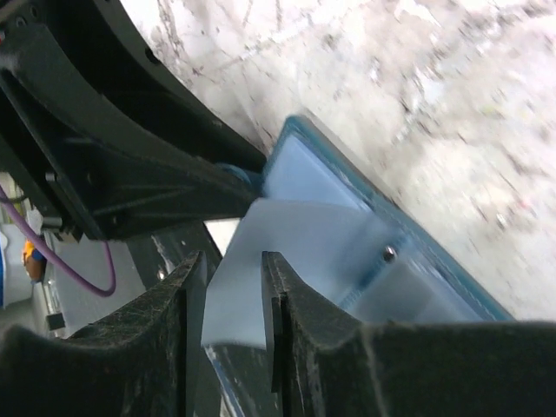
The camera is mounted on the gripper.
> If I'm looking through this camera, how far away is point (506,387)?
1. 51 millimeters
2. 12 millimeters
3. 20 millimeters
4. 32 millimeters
4
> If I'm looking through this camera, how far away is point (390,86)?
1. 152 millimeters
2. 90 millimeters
1
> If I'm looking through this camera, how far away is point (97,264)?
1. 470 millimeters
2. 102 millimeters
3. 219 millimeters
1
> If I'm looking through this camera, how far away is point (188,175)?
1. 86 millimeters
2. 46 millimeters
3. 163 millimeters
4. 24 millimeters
3
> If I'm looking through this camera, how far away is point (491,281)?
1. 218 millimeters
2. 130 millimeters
2
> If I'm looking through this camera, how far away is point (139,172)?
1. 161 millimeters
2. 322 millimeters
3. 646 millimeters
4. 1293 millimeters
1
